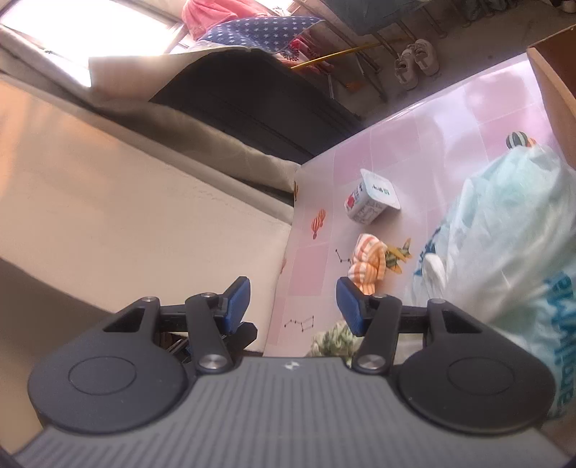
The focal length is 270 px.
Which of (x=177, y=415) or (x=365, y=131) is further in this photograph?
(x=365, y=131)

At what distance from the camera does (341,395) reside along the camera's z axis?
47mm

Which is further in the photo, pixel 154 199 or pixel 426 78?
pixel 426 78

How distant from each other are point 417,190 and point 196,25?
4.647 feet

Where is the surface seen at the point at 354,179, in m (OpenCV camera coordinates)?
(0.112, -0.075, 0.485)

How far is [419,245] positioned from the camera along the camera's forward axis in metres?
0.326

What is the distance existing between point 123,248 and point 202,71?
0.469m

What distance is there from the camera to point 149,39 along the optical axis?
47.43 inches

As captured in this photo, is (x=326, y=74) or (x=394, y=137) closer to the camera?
(x=394, y=137)

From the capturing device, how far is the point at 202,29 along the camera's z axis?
1096 mm

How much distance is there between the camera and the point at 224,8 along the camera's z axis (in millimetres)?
1025

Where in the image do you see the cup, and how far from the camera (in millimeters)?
[373,202], 362 millimeters

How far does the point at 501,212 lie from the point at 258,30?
2.596 feet

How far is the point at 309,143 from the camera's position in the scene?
2.510ft

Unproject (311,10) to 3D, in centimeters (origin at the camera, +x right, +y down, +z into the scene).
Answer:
(9.3, -106.1, 105.5)

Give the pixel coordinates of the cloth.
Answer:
[367, 265]

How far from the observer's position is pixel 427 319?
0.077 meters

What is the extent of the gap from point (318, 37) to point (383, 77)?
424 millimetres

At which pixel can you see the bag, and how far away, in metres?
(504,234), 0.146 metres

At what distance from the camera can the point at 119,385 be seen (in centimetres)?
4.1
